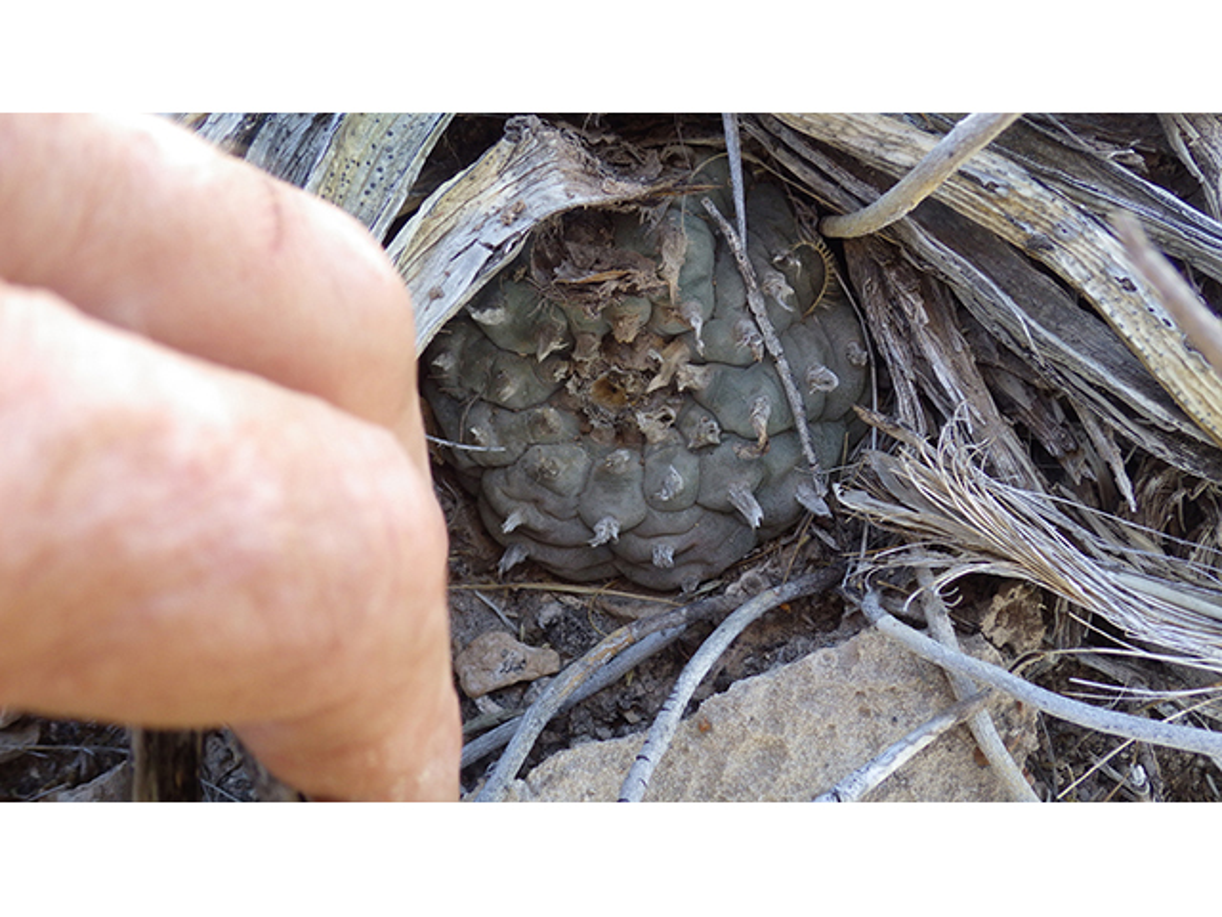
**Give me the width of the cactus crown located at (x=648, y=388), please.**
Probably around 5.2 cm.

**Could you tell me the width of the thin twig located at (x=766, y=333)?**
Around 0.2 cm across.

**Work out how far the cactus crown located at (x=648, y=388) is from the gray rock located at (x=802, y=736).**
approx 4.5 cm

